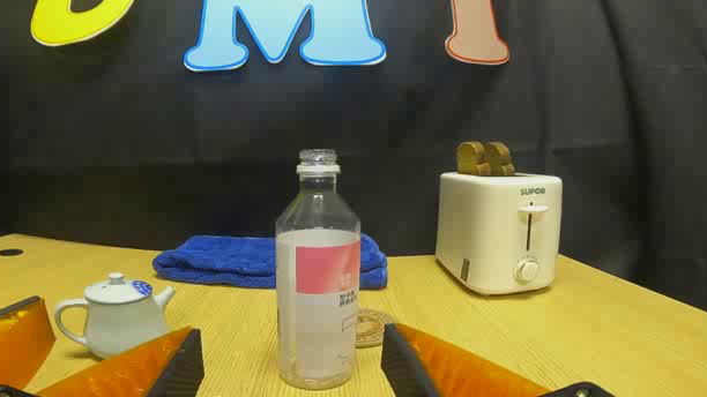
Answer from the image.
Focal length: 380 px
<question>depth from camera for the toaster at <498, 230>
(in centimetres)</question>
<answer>The distance between the camera and the toaster at <498, 230> comes out to 40.1 cm.</answer>
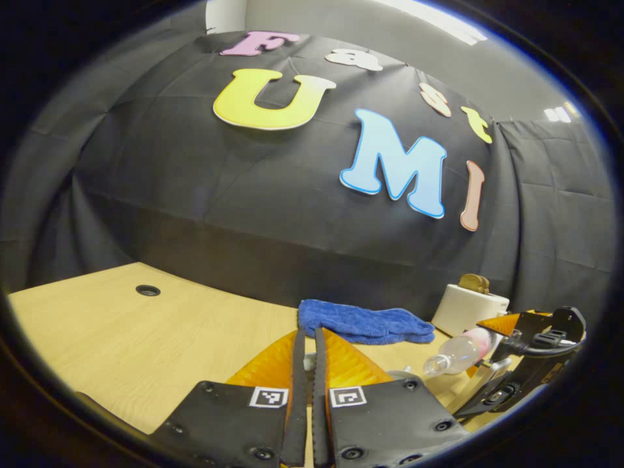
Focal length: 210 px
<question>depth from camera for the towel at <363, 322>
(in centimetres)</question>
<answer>The distance between the camera and the towel at <363, 322> comes out to 42.6 cm.</answer>
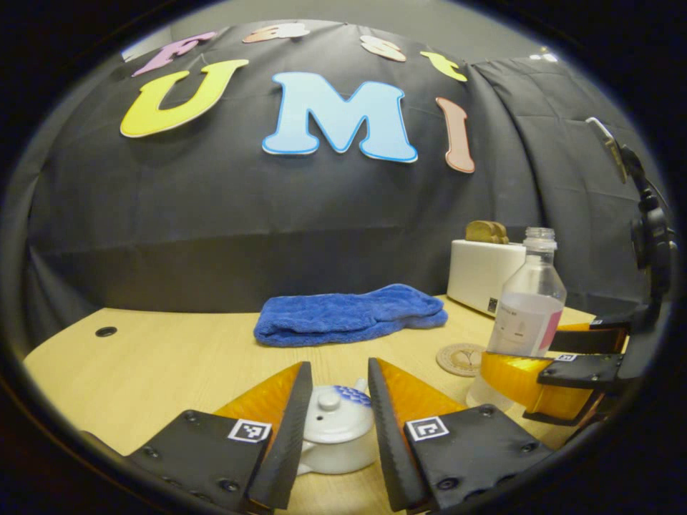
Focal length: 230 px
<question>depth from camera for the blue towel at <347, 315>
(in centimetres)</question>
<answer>The distance between the camera and the blue towel at <347, 315> comes out to 38.7 cm.</answer>
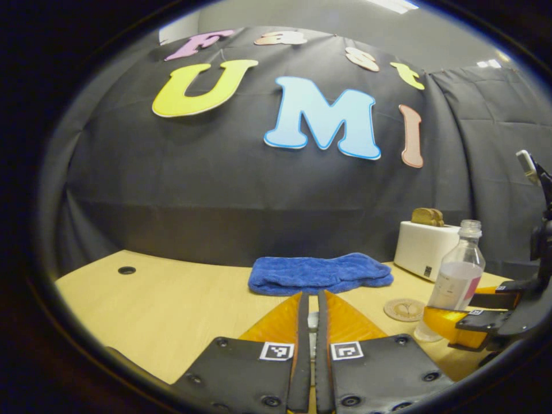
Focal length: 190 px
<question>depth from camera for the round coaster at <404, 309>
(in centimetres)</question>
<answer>The distance between the camera and the round coaster at <404, 309> comes out to 22.3 cm.</answer>
